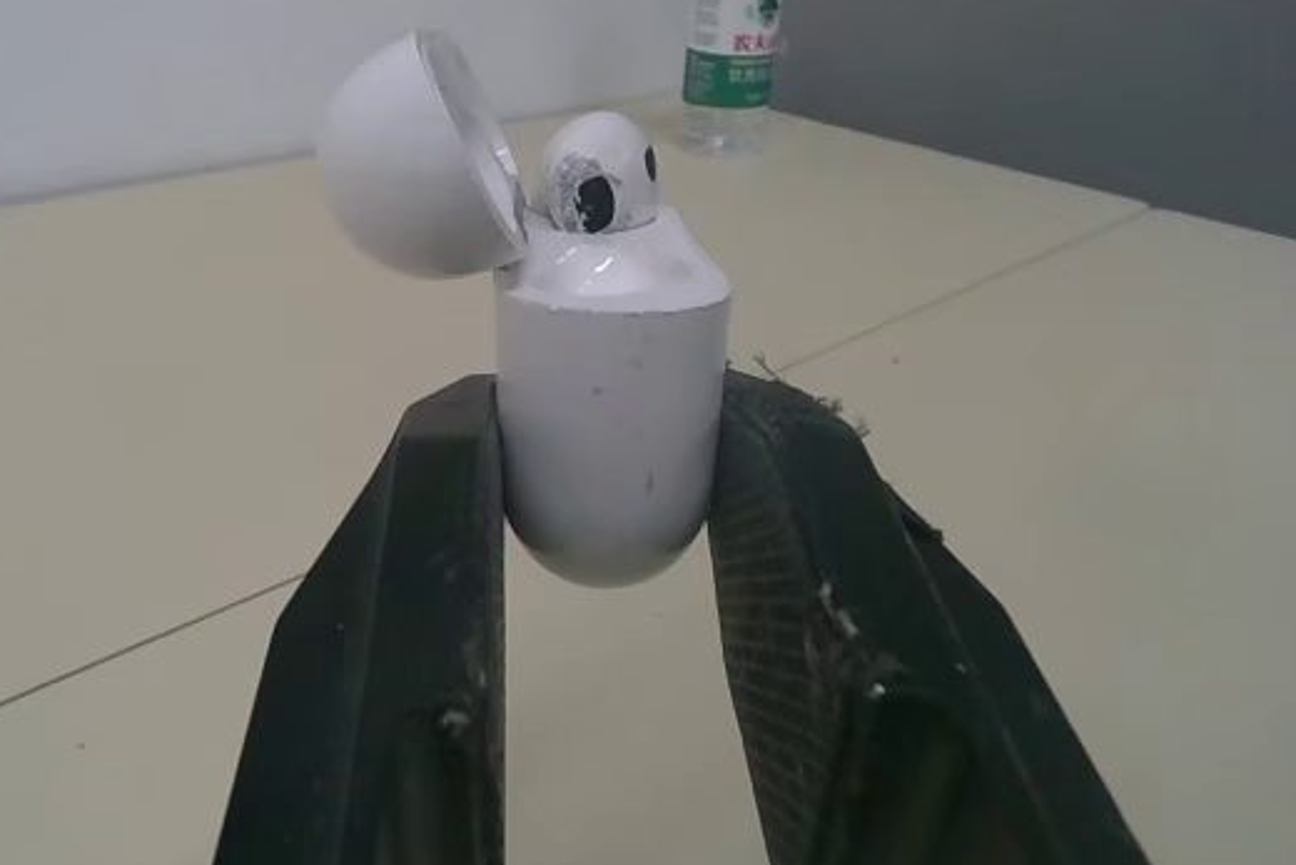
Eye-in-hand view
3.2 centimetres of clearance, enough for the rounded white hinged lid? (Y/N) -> Y.
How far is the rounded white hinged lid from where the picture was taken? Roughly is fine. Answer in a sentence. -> The distance from the camera to the rounded white hinged lid is 8 centimetres.
